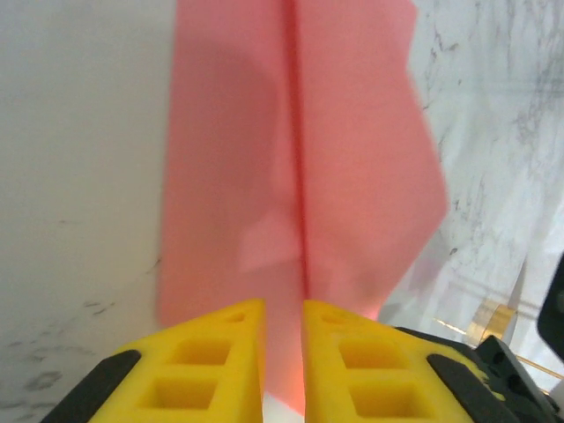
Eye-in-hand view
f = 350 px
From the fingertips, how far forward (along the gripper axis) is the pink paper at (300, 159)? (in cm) About 3.5 cm, forward only.
